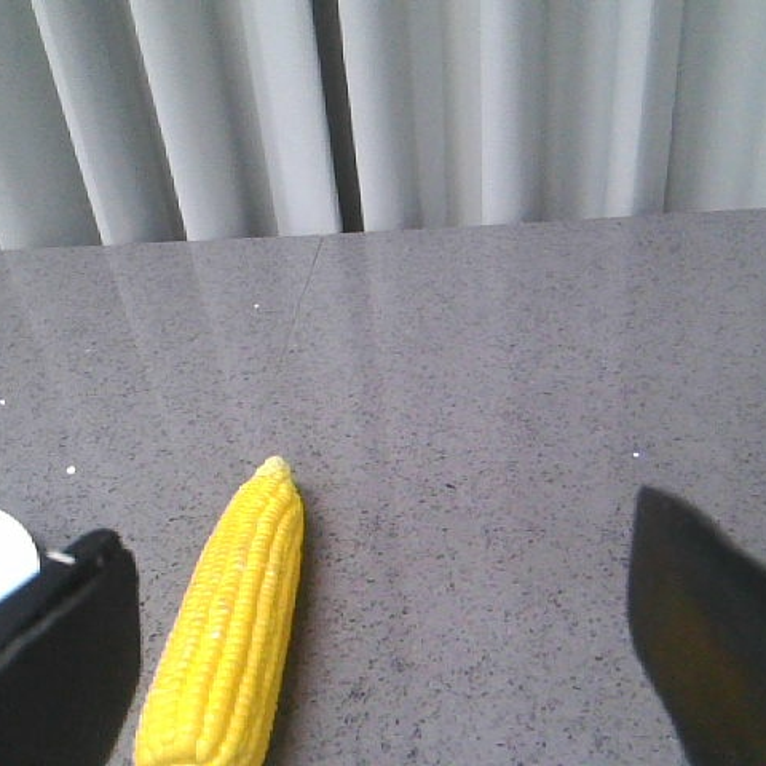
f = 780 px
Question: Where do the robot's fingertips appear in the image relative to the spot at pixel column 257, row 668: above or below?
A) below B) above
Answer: B

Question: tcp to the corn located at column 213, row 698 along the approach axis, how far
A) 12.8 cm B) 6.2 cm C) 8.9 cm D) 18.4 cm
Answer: A

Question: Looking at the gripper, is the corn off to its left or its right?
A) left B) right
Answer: A

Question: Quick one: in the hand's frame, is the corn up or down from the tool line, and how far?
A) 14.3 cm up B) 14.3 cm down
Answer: B

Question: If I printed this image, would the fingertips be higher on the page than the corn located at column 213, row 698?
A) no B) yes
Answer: B

